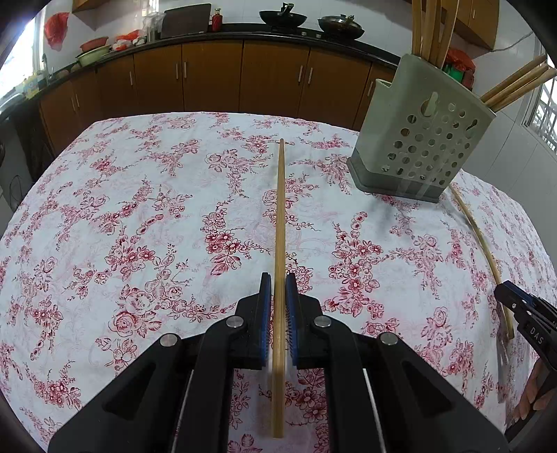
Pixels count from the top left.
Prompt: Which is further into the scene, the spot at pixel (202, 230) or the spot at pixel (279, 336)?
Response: spot at pixel (202, 230)

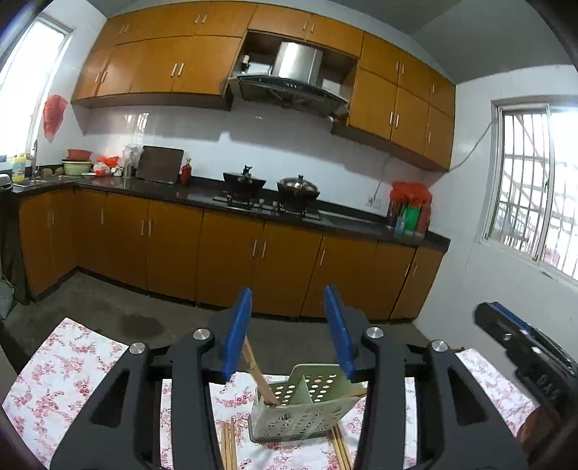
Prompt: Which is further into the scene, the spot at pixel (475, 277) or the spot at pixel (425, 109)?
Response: spot at pixel (425, 109)

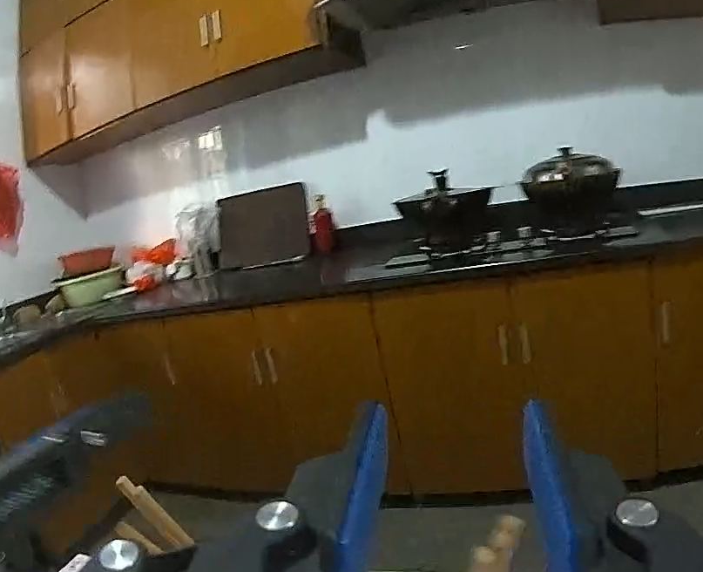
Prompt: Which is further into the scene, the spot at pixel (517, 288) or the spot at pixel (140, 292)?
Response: spot at pixel (140, 292)

